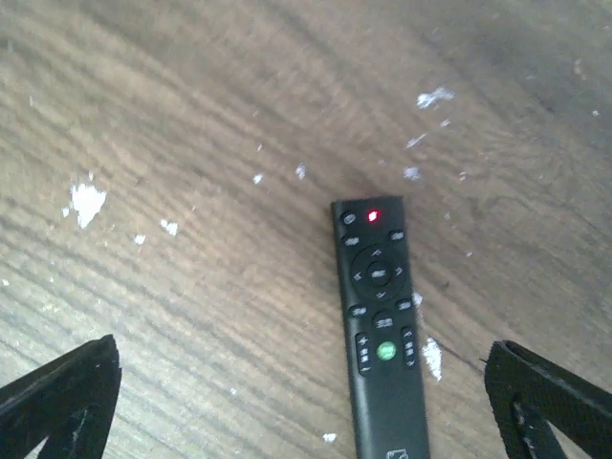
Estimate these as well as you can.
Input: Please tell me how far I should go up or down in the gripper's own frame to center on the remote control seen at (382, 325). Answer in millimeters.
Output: down: 53 millimeters
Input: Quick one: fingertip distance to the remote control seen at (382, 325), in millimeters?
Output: 103 millimeters
